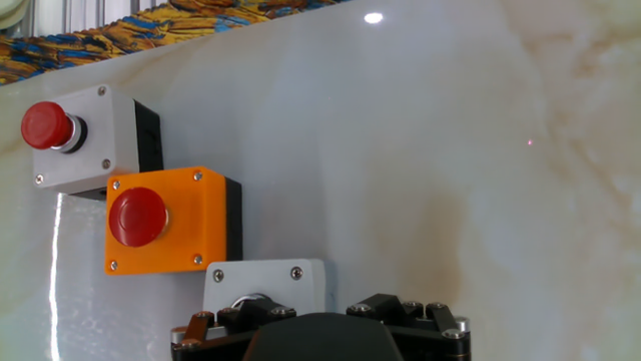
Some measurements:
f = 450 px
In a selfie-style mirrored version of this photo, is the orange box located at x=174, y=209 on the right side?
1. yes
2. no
1
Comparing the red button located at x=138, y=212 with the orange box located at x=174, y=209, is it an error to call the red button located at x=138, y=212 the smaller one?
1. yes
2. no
2
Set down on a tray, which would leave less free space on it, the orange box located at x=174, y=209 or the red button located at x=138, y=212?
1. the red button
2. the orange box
2
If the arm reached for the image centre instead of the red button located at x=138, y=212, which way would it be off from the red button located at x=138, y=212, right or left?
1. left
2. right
2
